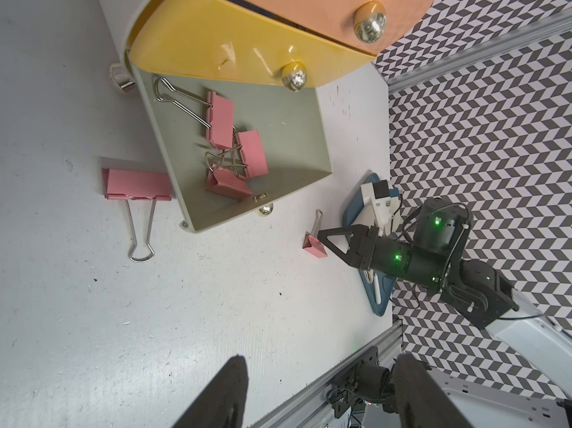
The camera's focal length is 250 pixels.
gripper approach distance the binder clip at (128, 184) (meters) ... 0.155
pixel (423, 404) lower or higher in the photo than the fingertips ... lower
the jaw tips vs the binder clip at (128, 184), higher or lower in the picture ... lower
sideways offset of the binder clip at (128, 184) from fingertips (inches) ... left: 6.4
